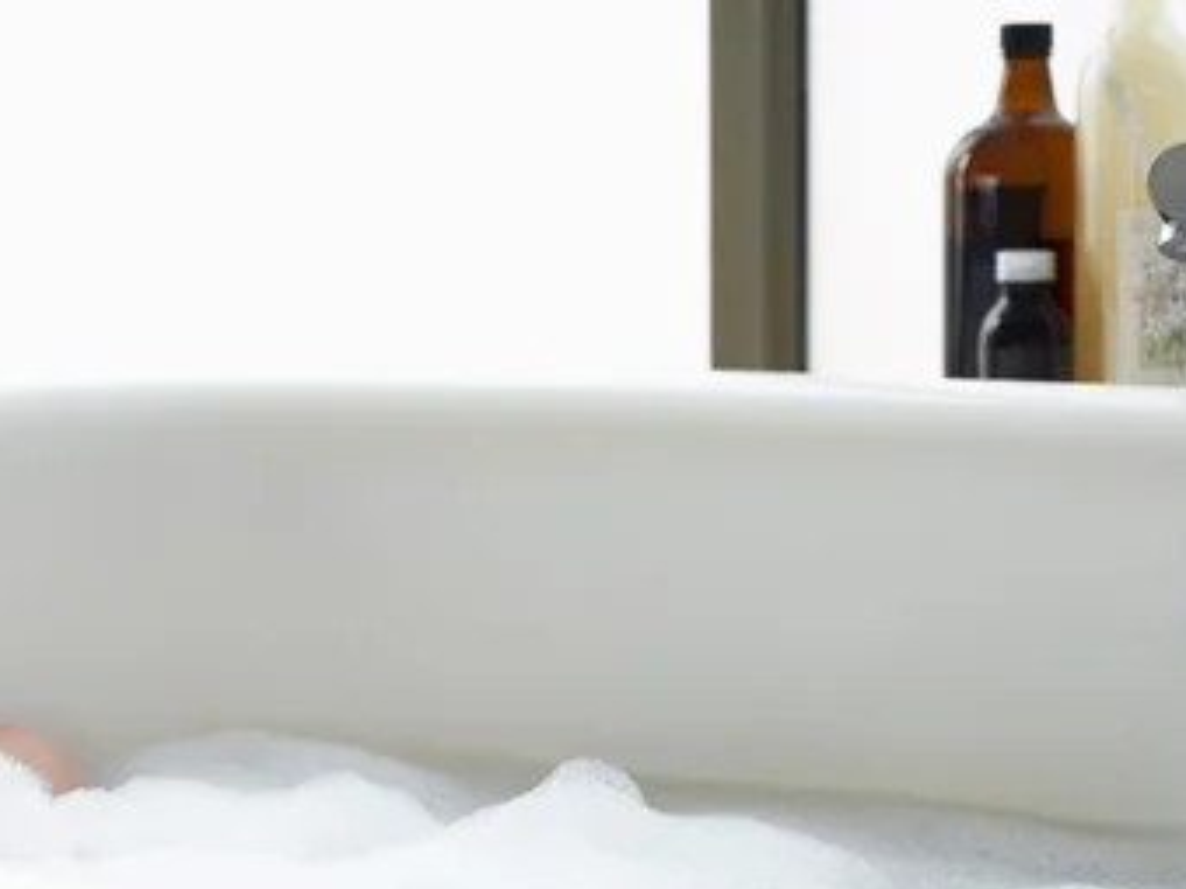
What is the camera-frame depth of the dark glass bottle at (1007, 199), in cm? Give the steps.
Opposite edges: (1045, 23), (946, 376)
Actual size across the view: about 24.5 cm
Size in pixels = sqrt((1045 - 946)^2 + (376 - 23)^2) = 367 px
Focal length: about 2870 px
Depth = focal length * actual size / size in pixels = 2870 * 24.5 / 367 = 191.6 cm
